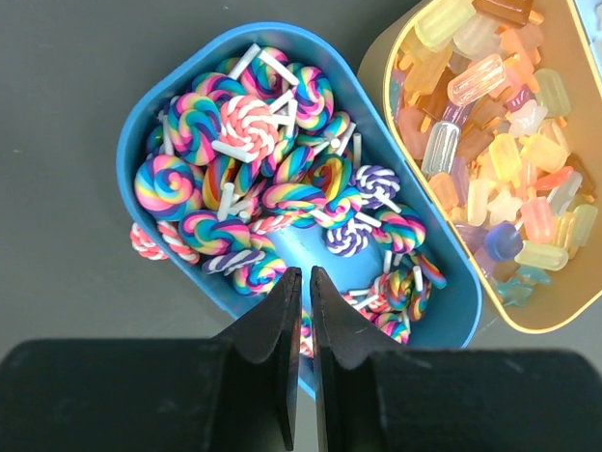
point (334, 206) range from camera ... 18 centimeters
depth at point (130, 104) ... 17 centimeters
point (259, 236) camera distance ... 17 centimeters
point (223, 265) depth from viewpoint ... 15 centimeters
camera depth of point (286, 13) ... 18 centimeters
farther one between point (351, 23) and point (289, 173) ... point (351, 23)
